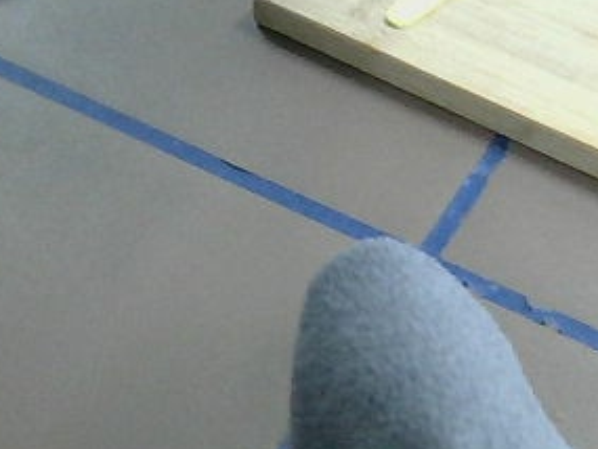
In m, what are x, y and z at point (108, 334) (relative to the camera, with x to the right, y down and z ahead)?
(-0.072, 0.043, 0.383)

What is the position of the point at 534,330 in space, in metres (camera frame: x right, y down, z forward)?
(0.094, 0.042, 0.379)

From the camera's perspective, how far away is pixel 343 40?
47.9cm

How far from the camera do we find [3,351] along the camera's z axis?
0.38 m

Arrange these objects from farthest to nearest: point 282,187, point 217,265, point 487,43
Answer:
point 487,43 > point 282,187 > point 217,265

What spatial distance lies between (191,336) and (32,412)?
0.06 meters

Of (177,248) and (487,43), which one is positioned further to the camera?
(487,43)

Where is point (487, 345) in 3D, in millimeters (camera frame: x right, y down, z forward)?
(40, 26, 203)

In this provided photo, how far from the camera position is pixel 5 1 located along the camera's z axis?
1.702 ft

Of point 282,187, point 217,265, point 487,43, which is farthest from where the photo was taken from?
point 487,43

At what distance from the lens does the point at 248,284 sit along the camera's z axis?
398 mm

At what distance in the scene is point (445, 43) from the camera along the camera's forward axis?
47.3cm

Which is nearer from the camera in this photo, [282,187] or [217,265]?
[217,265]

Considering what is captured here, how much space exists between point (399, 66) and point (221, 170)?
100mm

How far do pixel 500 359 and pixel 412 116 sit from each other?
0.27 meters

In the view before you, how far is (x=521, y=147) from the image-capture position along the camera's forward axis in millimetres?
449

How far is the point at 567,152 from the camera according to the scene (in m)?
0.43

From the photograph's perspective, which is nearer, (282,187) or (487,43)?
(282,187)

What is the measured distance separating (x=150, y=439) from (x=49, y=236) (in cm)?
10.7

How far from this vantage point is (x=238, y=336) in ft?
1.25

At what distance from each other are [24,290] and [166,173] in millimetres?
81

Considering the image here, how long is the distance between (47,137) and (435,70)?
17.7 centimetres

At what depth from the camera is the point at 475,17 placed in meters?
0.49
